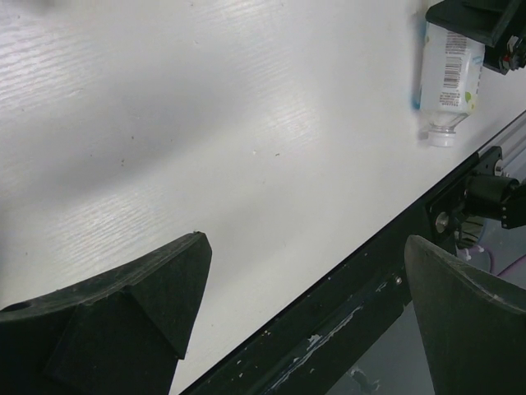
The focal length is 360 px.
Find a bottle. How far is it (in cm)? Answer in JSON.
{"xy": [454, 53], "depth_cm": 37.0}
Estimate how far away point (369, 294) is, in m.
0.437
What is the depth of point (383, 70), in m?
0.384
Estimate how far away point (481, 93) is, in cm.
51.3
